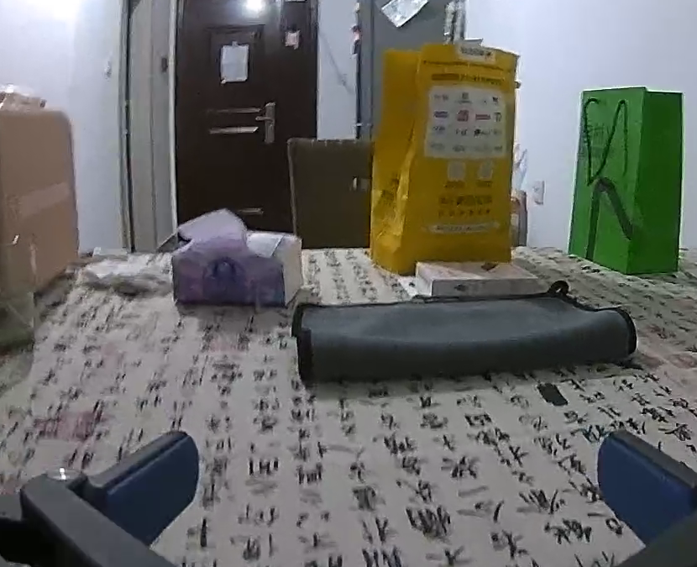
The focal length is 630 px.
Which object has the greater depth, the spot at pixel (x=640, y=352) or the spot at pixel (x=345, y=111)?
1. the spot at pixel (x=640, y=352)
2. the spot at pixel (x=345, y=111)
2
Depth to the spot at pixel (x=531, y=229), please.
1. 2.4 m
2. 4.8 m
1
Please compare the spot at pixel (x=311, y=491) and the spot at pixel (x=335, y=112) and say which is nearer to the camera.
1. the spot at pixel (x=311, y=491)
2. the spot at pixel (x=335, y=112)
1
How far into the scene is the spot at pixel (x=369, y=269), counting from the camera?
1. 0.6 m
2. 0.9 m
2
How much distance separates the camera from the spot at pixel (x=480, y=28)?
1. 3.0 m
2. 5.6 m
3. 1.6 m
1
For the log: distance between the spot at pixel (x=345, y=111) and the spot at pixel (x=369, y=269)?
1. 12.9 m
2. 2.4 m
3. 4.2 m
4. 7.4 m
3
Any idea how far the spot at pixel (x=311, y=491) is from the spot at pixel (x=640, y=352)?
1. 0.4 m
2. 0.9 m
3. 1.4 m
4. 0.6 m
1
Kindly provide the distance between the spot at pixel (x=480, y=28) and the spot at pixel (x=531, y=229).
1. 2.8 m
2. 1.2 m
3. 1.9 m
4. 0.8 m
2
